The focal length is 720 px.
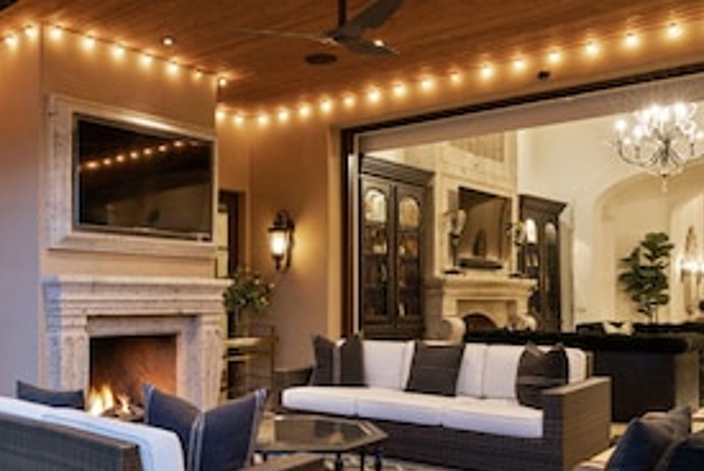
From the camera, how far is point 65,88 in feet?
18.6

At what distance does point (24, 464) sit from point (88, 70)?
4138 millimetres

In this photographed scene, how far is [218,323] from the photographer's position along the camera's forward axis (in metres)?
6.72

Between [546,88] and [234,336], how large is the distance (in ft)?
13.7

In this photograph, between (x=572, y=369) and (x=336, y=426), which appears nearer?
(x=336, y=426)

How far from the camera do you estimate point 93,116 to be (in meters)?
5.77

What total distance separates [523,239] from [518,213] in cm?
45

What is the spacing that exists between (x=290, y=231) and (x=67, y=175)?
10.4 ft

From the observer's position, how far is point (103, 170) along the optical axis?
5.80m

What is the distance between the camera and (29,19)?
17.6 ft

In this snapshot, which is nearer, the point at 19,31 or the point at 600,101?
the point at 19,31

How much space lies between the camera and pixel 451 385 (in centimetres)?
571

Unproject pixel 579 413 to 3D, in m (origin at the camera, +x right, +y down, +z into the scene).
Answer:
(1.47, 1.20, 5.07)

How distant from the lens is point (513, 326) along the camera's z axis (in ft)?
38.2

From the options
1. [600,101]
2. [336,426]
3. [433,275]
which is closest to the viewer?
[336,426]

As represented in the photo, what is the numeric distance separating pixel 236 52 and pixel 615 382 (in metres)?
4.85

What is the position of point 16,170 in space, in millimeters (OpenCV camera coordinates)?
(-2744, -533, 5578)

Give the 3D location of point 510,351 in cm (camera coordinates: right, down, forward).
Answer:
(116, 90, 571)

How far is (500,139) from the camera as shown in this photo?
1169 cm

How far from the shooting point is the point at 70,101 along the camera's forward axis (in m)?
5.64

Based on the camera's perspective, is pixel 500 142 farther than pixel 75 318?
Yes

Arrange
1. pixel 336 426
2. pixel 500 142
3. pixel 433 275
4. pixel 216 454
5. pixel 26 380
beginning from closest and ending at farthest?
pixel 216 454 → pixel 336 426 → pixel 26 380 → pixel 433 275 → pixel 500 142

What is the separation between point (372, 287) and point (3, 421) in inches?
242
